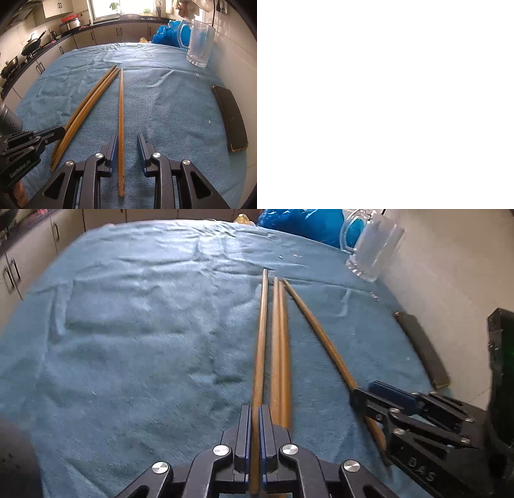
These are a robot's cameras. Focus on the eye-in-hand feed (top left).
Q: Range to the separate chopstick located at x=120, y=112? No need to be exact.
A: 15 cm
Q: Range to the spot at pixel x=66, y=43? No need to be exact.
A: 94 cm
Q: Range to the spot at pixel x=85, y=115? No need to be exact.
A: 15 cm
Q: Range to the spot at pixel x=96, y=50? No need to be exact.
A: 33 cm
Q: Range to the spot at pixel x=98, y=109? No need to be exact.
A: 16 cm
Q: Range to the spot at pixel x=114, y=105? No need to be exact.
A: 16 cm
